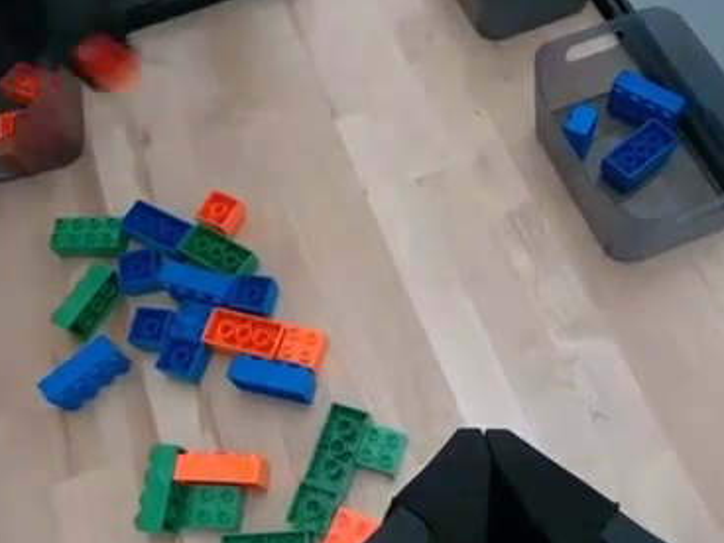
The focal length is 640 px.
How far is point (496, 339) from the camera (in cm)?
53.3
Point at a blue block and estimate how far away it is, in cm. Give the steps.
Location: (99, 362)
Endpoints: (50, 402), (116, 349)
Size in the image = sqrt((116 - 50)^2 + (402 - 349)^2) = 85 px
True size ≈ 6.3 cm
Depth = focal length * true size / size in the image = 640 * 6.3 / 85 = 47.4 cm
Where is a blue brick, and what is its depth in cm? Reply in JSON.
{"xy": [152, 317], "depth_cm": 54.2}
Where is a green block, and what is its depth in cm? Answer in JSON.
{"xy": [85, 237], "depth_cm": 57.1}
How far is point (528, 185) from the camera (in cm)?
58.9
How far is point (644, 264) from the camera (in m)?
0.55
